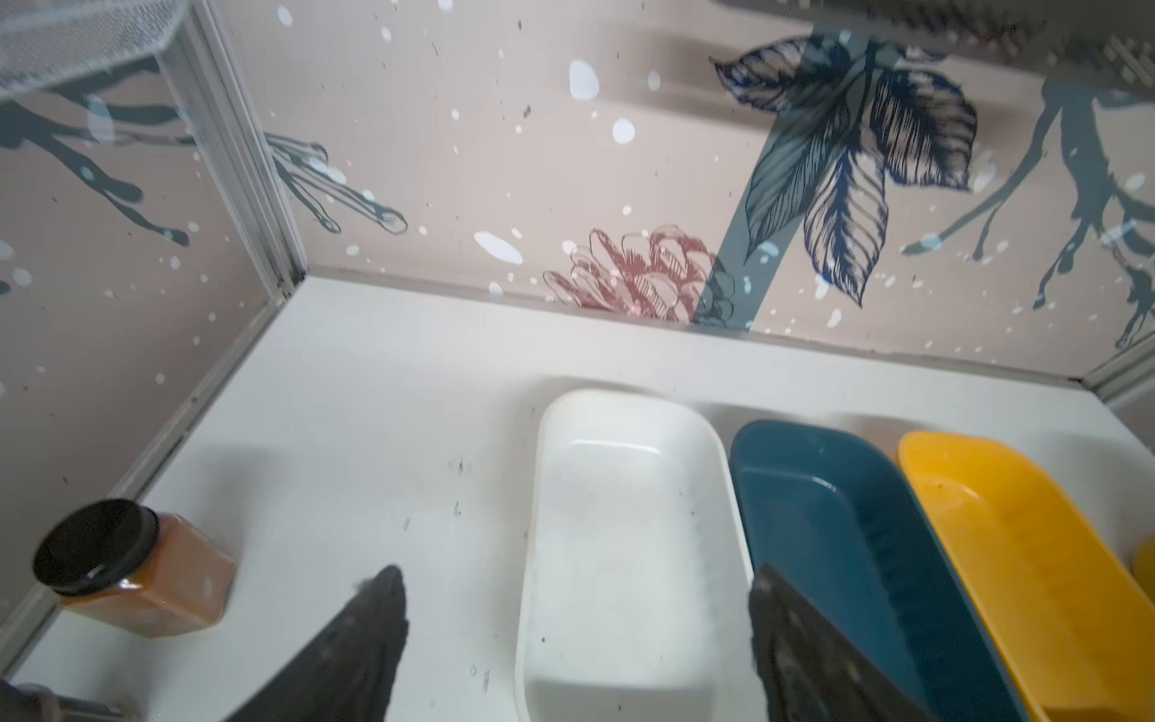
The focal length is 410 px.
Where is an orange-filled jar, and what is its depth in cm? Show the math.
Position in the image: (130, 565)
Opposite edges: (115, 625), (154, 512)
Span in pixels = sqrt((154 - 115)^2 + (625 - 512)^2) = 120 px
Physical span: about 6.6 cm
Distance = focal length * physical span / span in pixels = 410 * 6.6 / 120 = 22.6 cm
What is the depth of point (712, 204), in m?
0.480
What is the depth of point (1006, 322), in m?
0.579
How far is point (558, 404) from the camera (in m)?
0.358
